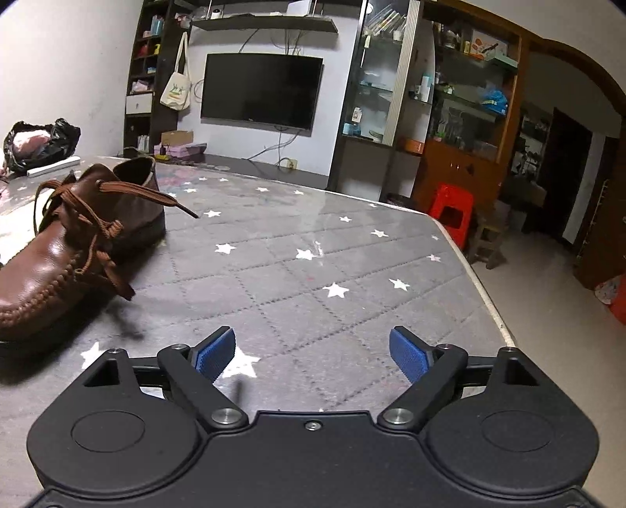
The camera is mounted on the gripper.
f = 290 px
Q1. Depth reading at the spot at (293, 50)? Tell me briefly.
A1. About 1.91 meters from the camera.

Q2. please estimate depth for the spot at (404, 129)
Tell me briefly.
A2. Around 1.95 meters.

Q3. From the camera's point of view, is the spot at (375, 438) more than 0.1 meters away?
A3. No

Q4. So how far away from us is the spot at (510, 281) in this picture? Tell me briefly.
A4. 1.97 meters or so.

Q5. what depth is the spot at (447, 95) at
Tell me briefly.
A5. About 1.90 meters.

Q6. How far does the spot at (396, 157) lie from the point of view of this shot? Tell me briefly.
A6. Close to 2.08 meters.

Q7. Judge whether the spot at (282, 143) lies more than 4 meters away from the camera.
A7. No

